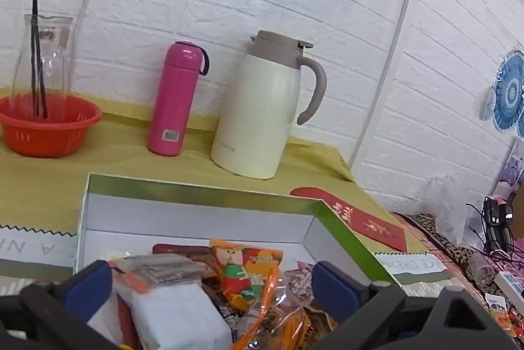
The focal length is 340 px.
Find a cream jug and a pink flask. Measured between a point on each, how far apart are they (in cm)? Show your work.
Cream jug: pixel (262, 107), depth ≈ 55.8 cm
Pink flask: pixel (173, 98), depth ≈ 55.1 cm
Offset across the image ≈ 15.0 cm
Depth offset = 55.8 - 55.1 = 0.7 cm
Straight-line distance = √(offset across the image² + depth offset²) = √(15.0² + 0.7²) = 15.0 cm
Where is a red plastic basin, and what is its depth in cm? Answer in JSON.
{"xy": [46, 126], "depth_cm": 40.9}
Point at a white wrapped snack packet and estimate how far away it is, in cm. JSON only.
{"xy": [175, 316], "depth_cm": 21.8}
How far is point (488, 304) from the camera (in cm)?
52.4
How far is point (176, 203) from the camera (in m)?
0.349
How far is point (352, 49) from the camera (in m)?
0.662
